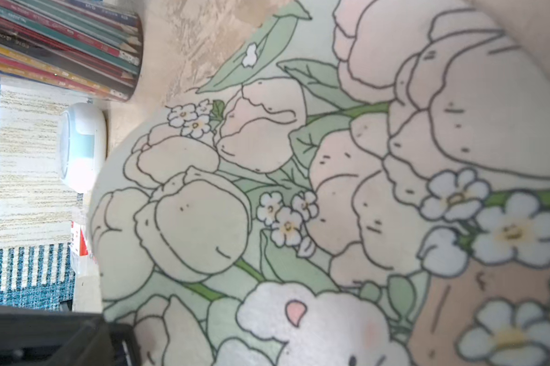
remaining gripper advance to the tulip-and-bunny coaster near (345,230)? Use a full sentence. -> The approach-axis offset between the TCP and the tulip-and-bunny coaster near (345,230) is 0.7 inches.
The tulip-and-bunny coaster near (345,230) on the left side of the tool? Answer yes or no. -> no
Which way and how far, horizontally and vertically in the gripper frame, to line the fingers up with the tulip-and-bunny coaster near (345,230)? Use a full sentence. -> In the gripper frame, pointing the fingers straight at the tulip-and-bunny coaster near (345,230) calls for a shift of 1.2 inches to the right and 1.0 inches up.
